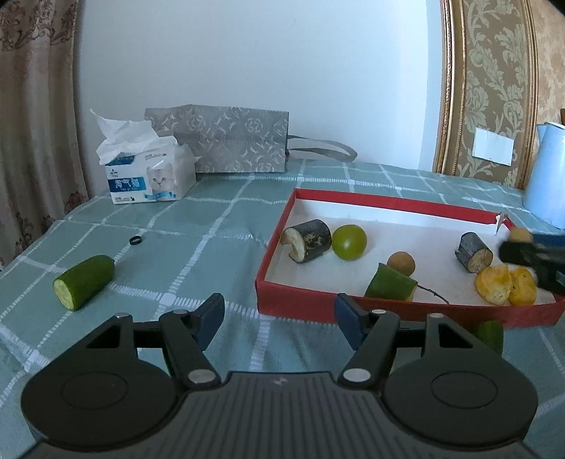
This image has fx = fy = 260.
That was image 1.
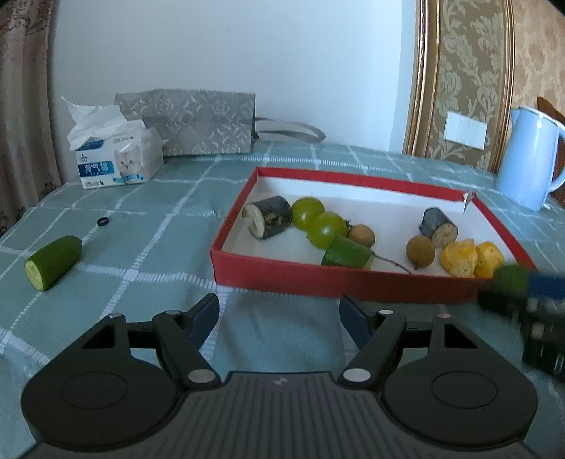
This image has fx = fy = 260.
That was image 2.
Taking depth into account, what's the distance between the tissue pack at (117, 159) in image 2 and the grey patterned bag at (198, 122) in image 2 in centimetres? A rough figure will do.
18
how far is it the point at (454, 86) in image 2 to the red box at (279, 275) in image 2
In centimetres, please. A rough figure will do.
79
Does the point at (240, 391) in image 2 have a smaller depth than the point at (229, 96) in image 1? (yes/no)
yes
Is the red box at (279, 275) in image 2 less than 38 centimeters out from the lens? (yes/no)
yes
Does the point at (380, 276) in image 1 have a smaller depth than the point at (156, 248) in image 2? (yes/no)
yes
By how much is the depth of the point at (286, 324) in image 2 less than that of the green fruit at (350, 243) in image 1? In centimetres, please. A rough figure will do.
7
